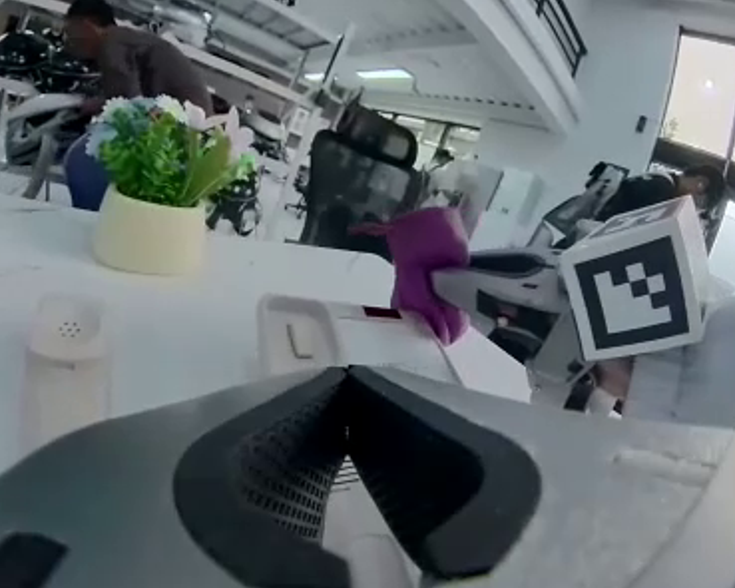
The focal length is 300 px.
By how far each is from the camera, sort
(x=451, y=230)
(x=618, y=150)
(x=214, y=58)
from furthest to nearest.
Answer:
(x=618, y=150), (x=214, y=58), (x=451, y=230)

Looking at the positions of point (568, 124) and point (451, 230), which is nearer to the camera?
point (451, 230)

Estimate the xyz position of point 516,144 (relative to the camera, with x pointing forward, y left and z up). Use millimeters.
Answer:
(3523, -2077, 1919)

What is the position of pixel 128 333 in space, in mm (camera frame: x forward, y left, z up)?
(207, 189, -42)

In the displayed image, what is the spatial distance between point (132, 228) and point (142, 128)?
104 millimetres

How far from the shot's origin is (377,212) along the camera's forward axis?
117.0cm

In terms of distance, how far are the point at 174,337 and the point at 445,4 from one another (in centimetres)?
260.5

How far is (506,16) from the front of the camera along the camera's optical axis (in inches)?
64.51

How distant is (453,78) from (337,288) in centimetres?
421.6

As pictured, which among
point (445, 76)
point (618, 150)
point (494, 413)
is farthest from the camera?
point (445, 76)

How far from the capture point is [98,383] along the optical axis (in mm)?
139

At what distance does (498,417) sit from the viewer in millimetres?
84

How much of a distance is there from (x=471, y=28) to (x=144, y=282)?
2741 millimetres

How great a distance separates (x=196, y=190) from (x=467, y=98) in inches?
191.42

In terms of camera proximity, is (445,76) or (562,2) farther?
(445,76)

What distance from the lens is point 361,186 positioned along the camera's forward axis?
1.096m

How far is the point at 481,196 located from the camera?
3.674 m

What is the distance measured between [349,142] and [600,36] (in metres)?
4.372

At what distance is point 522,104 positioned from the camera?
3205 mm

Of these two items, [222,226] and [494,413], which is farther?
[222,226]

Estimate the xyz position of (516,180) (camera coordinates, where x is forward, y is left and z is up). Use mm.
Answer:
(3371, -1891, 1330)

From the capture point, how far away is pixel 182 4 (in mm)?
874

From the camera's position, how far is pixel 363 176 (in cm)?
108.4
